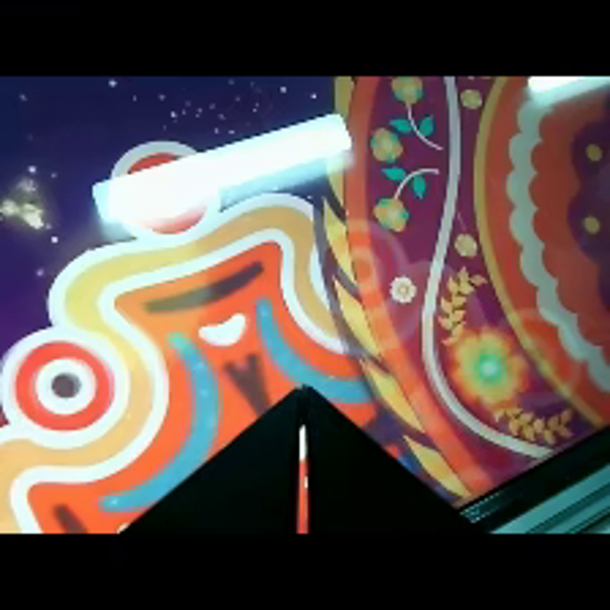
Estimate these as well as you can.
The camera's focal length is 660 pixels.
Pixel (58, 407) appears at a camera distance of 18.0 inches.
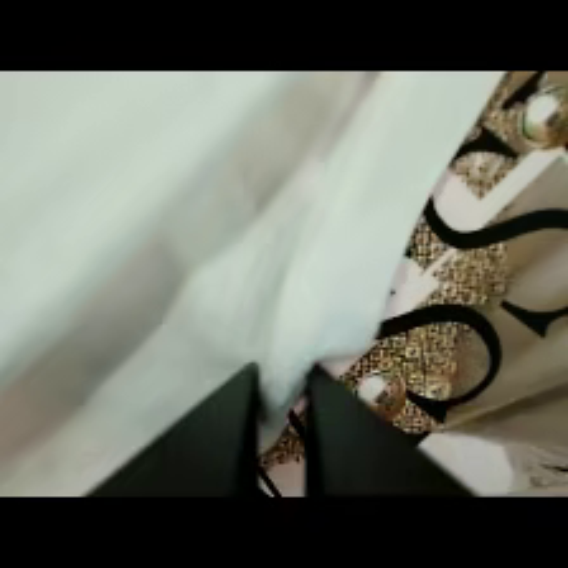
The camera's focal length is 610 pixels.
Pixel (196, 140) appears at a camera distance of 6.1 inches.
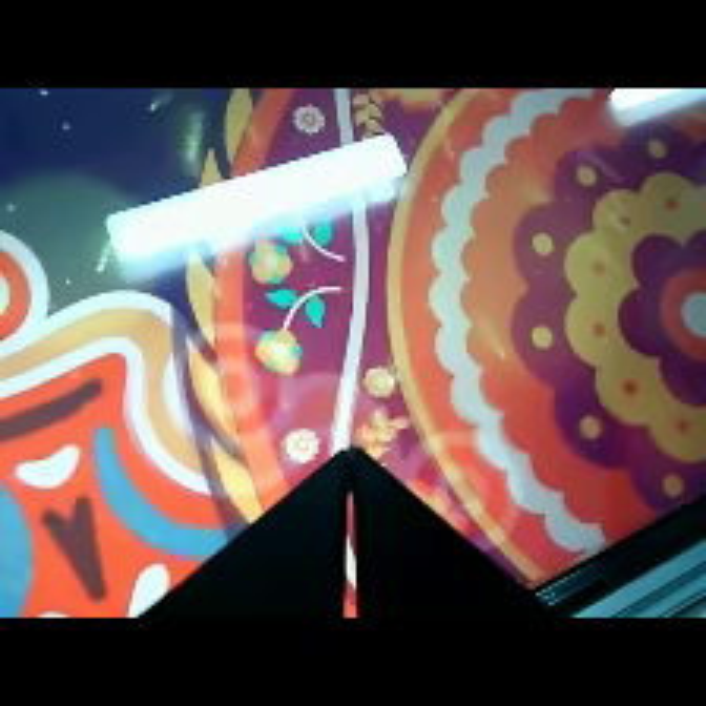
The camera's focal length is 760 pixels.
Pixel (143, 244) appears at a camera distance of 19.8 inches.
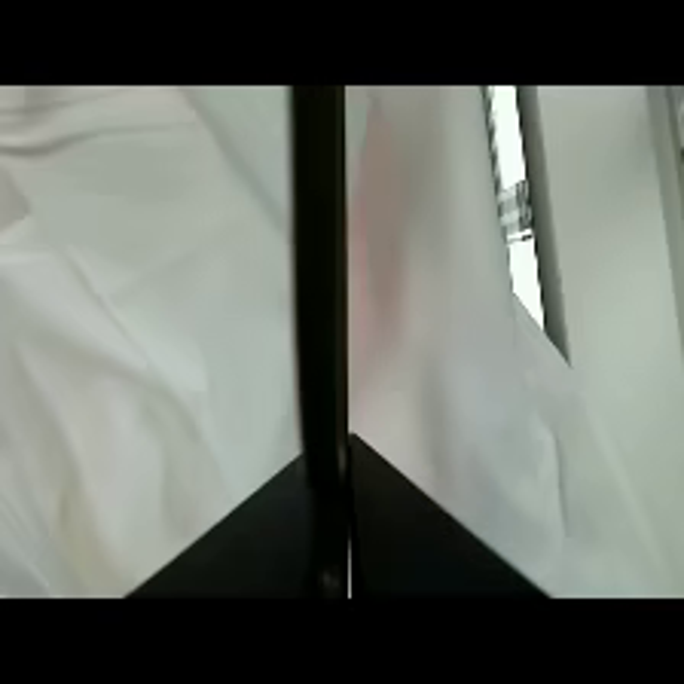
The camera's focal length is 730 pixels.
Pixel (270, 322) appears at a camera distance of 11.6 inches.
